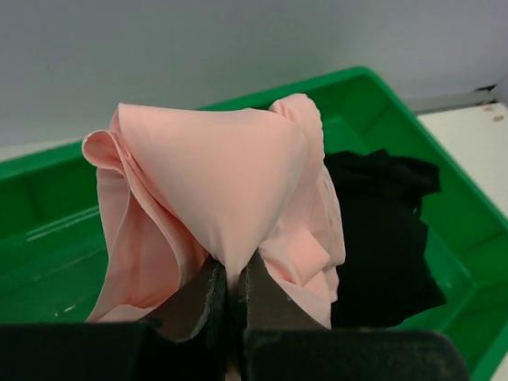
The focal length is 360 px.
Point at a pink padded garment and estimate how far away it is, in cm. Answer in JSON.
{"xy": [196, 182], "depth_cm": 11.3}
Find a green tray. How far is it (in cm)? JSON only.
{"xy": [35, 250], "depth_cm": 21.7}
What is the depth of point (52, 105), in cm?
24.8
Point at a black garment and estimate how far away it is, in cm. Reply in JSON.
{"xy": [388, 285], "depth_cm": 26.1}
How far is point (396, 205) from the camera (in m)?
0.277
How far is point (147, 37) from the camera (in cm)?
23.6
